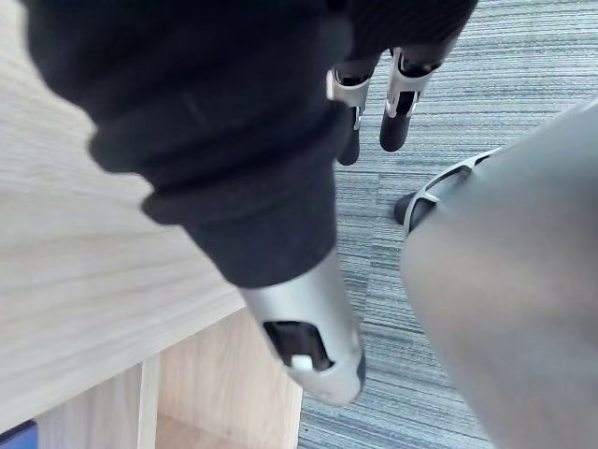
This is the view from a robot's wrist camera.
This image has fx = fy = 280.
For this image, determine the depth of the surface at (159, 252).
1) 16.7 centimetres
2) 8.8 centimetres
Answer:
1
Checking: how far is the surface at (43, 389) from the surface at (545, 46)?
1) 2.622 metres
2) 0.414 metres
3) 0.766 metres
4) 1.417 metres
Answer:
3
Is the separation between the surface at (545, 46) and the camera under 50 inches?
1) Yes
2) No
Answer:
1
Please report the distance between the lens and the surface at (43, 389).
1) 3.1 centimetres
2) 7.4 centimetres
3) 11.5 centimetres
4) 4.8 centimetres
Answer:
3
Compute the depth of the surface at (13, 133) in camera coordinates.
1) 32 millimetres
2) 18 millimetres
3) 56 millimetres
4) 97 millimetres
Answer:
4
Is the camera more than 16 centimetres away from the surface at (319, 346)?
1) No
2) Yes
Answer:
1
